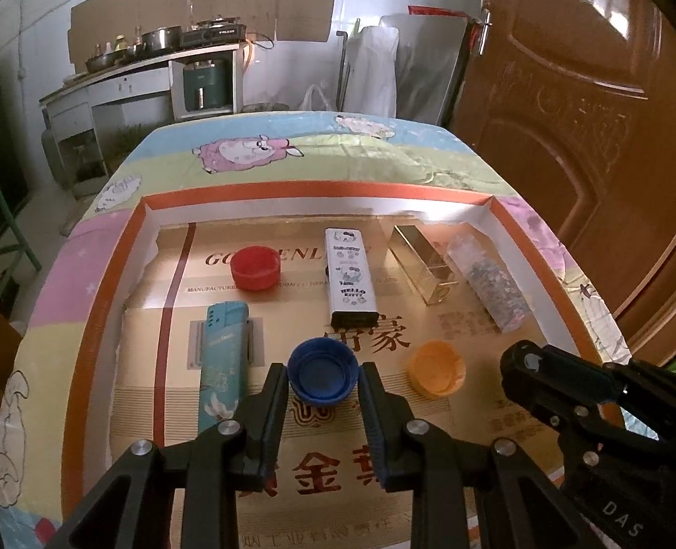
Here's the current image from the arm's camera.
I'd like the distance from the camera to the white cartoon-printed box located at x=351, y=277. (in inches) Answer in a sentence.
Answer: The white cartoon-printed box located at x=351, y=277 lies at roughly 6.6 in from the camera.
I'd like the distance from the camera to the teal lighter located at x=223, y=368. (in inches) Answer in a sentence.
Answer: The teal lighter located at x=223, y=368 lies at roughly 4.7 in from the camera.
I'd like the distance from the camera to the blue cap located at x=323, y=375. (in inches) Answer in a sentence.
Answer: The blue cap located at x=323, y=375 lies at roughly 4.6 in from the camera.
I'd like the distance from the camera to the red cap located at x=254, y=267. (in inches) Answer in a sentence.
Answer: The red cap located at x=254, y=267 lies at roughly 6.6 in from the camera.
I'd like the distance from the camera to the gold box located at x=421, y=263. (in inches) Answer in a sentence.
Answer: The gold box located at x=421, y=263 lies at roughly 7.1 in from the camera.
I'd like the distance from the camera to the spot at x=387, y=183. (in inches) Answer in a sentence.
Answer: The spot at x=387, y=183 lies at roughly 8.6 in from the camera.
